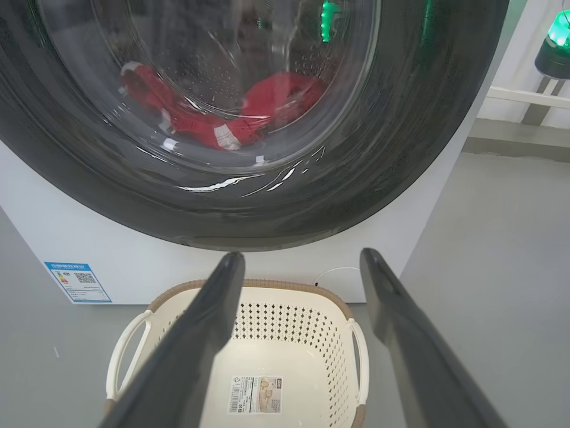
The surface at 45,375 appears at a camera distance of 0.43 m.
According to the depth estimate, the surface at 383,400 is 0.44 m from the camera.
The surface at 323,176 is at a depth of 0.36 m.
